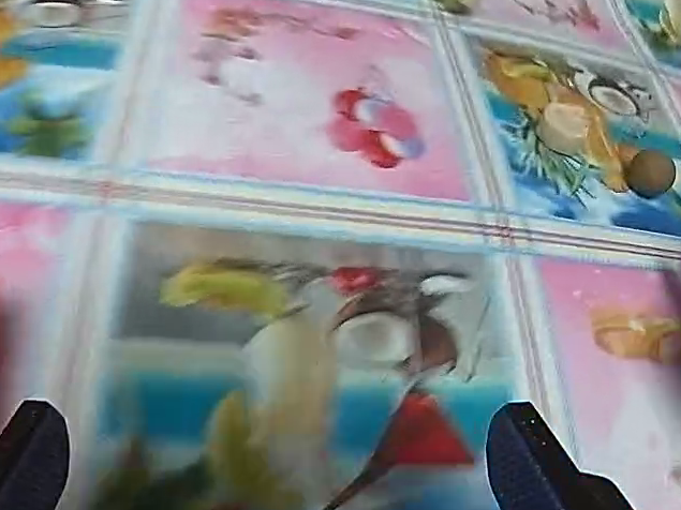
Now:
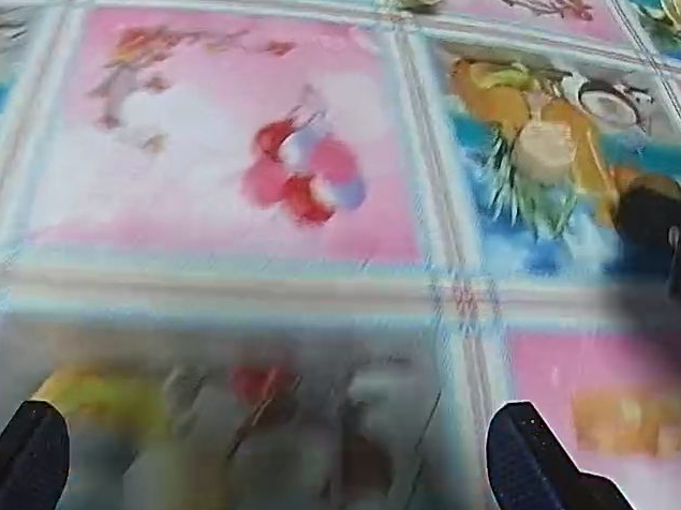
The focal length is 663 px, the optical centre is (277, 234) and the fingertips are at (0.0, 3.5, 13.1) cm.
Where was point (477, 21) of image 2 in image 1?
[505, 24]
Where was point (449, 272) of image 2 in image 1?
[492, 211]
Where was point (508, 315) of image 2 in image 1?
[539, 246]
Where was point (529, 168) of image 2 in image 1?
[550, 139]
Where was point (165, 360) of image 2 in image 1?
[278, 261]
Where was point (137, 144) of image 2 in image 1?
[238, 98]
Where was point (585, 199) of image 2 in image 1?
[595, 167]
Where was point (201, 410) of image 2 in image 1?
[308, 299]
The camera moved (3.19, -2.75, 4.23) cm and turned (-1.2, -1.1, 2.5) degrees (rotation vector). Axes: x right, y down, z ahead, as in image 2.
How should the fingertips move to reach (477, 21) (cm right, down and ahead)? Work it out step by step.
Same point in image 1: (505, 24)
Lens distortion: too large to triangulate
Depth ≈ 27.9 cm
Right of the camera ≈ 9.0 cm
Down from the camera ≈ -9.6 cm
From the fingertips = (right, down, depth) - fingertips = (9.0, -9.6, 27.9) - (0.0, 3.5, 13.1) = (9.0, -13.1, 14.8) cm
Between the fingers? no
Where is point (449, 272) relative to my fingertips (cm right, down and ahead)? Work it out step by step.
Same point in image 1: (492, 211)
Lens distortion: small
Without the rotation = (492, 211) rotated by (1.2, 1.1, -2.5) degrees = (505, 187)
Shift in y = 187 - 272 = -85 px
Pixels from centre = 187 - 234 = -47 px
Depth = (focal length · move down - pixels from centre · move ahead) / shift = (663 · (-2.75) - (-47) · 4.23) / (-85) = (-1823.25 - (-198.81)) / (-85) = -1624.44 / (-85) = 19.1 cm
Right of the camera = (x - centre x) · depth / focal length = (449 - 277) · 19.1 / 663 = 5.0 cm
Down from the camera = (y - centre y) · depth / focal length = (272 - 234) · 19.1 / 663 = 1.1 cm
From the fingertips = (right, down, depth) - fingertips = (5.0, 1.1, 19.1) - (0.0, 3.5, 13.1) = (5.0, -2.4, 6.0) cm
Between the fingers? no
